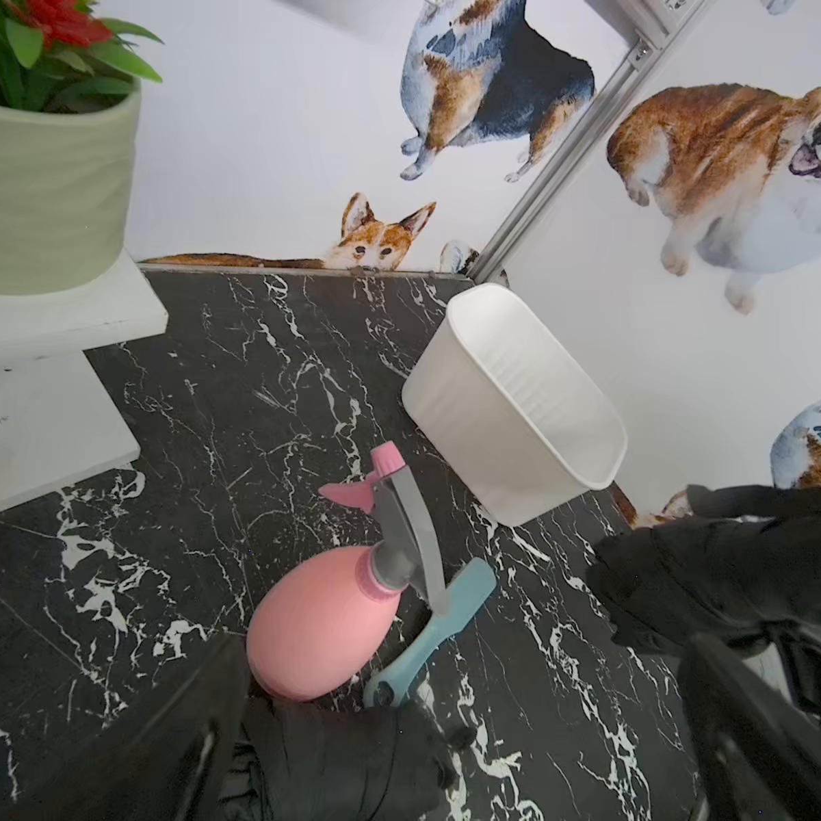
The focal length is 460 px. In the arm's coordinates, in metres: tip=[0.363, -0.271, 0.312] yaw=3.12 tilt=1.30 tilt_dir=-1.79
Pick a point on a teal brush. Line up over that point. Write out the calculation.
Teal brush: at (472, 585)
Going straight down, the gripper lands at: (185, 800)
Gap right in the image ≈ 0.189 m
Gap up in the image ≈ 0.156 m
Image right, in the arm's axes = (cos(yaw), sin(yaw)) = (cos(3.12), sin(3.12)) = (-1.000, 0.022)
Image up, in the arm's axes = (-sin(yaw), cos(yaw)) = (-0.022, -1.000)
Move = gap right × image right + gap up × image up = 0.189 × (-1.000, 0.022) + 0.156 × (-0.022, -1.000) = (-0.192, -0.152) m
Target = tip + move = (0.363, -0.271) + (-0.192, -0.152) = (0.171, -0.423) m
Distance to move = √((-0.192)² + (-0.152)²) = 0.245 m
Lined up to begin with (within 0.02 m)? 0.245 ≥ 0.02, so no
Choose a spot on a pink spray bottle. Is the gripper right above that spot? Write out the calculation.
Pink spray bottle: at (321, 622)
Going straight down, the gripper lands at: (185, 800)
Gap right in the image ≈ 0.028 m
Gap up in the image ≈ 0.071 m
Image right, in the arm's axes = (cos(yaw), sin(yaw)) = (cos(3.12), sin(3.12)) = (-1.000, 0.022)
Image up, in the arm's axes = (-sin(yaw), cos(yaw)) = (-0.022, -1.000)
Move = gap right × image right + gap up × image up = 0.028 × (-1.000, 0.022) + 0.071 × (-0.022, -1.000) = (-0.030, -0.070) m
Target = tip + move = (0.363, -0.271) + (-0.030, -0.070) = (0.333, -0.341) m
Distance to move = √((-0.030)² + (-0.070)²) = 0.076 m
Lined up (within 0.02 m)? 0.076 ≥ 0.02, so no
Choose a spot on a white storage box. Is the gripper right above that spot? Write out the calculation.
White storage box: at (503, 403)
Going straight down, the gripper lands at: (185, 800)
Gap right in the image ≈ 0.152 m
Gap up in the image ≈ 0.276 m
Image right, in the arm's axes = (cos(yaw), sin(yaw)) = (cos(3.12), sin(3.12)) = (-1.000, 0.022)
Image up, in the arm's axes = (-sin(yaw), cos(yaw)) = (-0.022, -1.000)
Move = gap right × image right + gap up × image up = 0.152 × (-1.000, 0.022) + 0.276 × (-0.022, -1.000) = (-0.158, -0.273) m
Target = tip + move = (0.363, -0.271) + (-0.158, -0.273) = (0.205, -0.544) m
Distance to move = √((-0.158)² + (-0.273)²) = 0.315 m
Lined up (within 0.02 m)? 0.315 ≥ 0.02, so no
